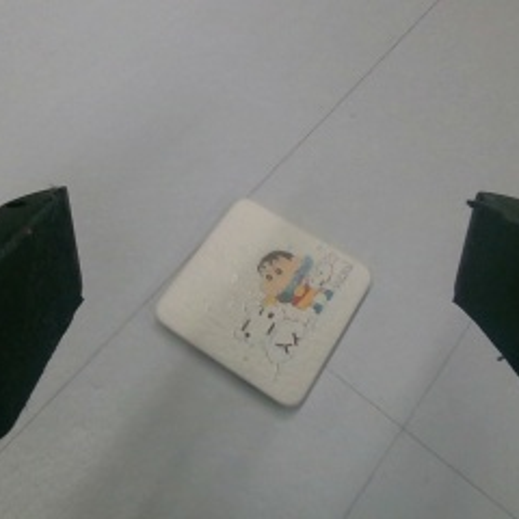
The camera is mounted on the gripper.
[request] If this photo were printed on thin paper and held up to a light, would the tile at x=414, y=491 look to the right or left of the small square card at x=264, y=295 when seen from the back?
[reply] Left.
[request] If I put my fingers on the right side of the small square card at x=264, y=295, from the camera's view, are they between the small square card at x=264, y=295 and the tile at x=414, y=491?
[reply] Yes.
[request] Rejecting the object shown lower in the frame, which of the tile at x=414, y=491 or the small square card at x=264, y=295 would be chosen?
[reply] The small square card.
